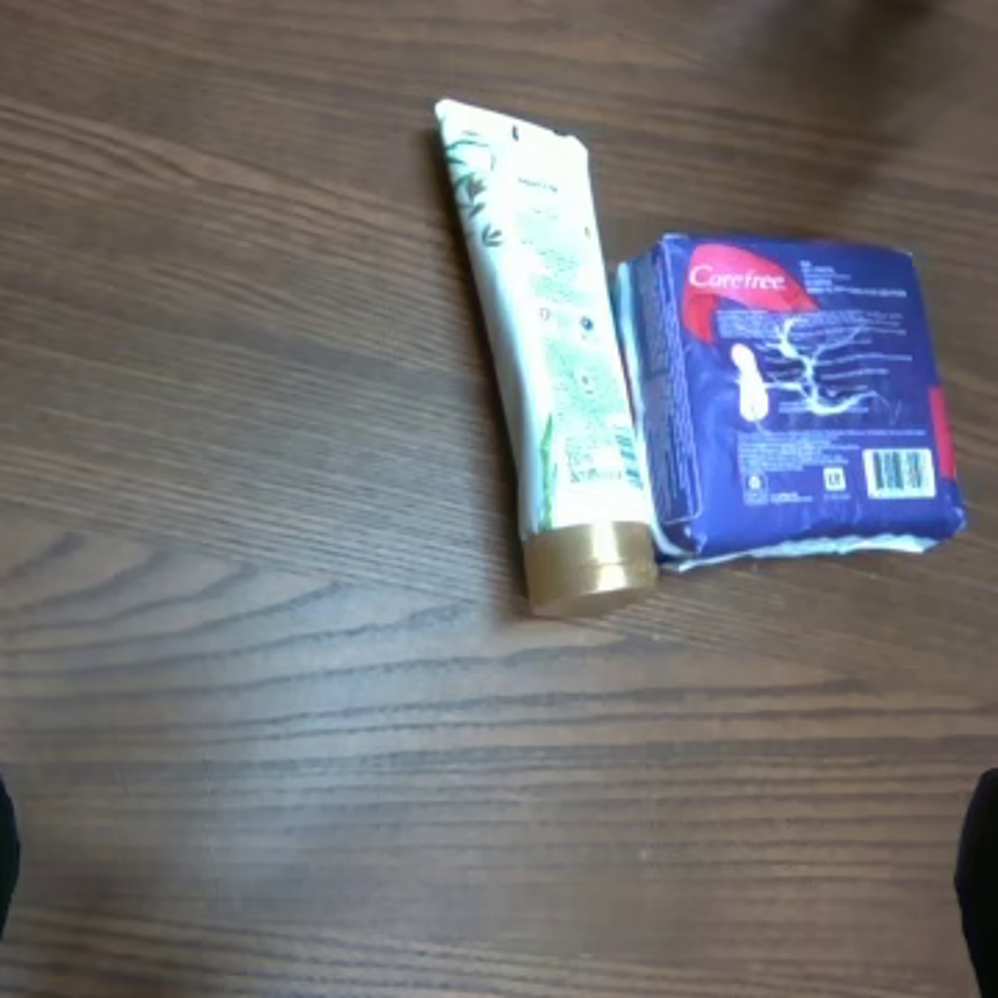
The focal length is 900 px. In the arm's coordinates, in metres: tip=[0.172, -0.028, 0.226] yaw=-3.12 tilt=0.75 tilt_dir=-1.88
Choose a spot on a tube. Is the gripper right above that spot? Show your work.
Tube: at (519, 167)
Where the gripper would land: (275, 754)
Offset right in the image ~ 0.081 m
Offset up in the image ~ 0.230 m
Image right, in the arm's axes = (cos(yaw), sin(yaw)) = (cos(-3.12), sin(-3.12)) = (-1.000, -0.022)
Image up, in the arm's axes = (-sin(yaw), cos(yaw)) = (0.022, -1.000)
Move = offset right * image right + offset up * image up = 0.081 * (-1.000, -0.022) + 0.230 * (0.022, -1.000) = (-0.076, -0.232) m
Target = tip + move = (0.172, -0.028) + (-0.076, -0.232) = (0.096, -0.260) m
Distance to move = sqrt((-0.076)**2 + (-0.232)**2) = 0.244 m
Lined up (within 0.02 m)? 0.244 >= 0.02, so no
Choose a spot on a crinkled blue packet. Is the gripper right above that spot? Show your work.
Crinkled blue packet: at (785, 389)
Where the gripper would land: (275, 754)
Offset right in the image ~ 0.177 m
Offset up in the image ~ 0.135 m
Image right, in the arm's axes = (cos(yaw), sin(yaw)) = (cos(-3.12), sin(-3.12)) = (-1.000, -0.022)
Image up, in the arm's axes = (-sin(yaw), cos(yaw)) = (0.022, -1.000)
Move = offset right * image right + offset up * image up = 0.177 * (-1.000, -0.022) + 0.135 * (0.022, -1.000) = (-0.174, -0.139) m
Target = tip + move = (0.172, -0.028) + (-0.174, -0.139) = (-0.002, -0.167) m
Distance to move = sqrt((-0.174)**2 + (-0.139)**2) = 0.223 m
Lined up (within 0.02 m)? 0.223 >= 0.02, so no
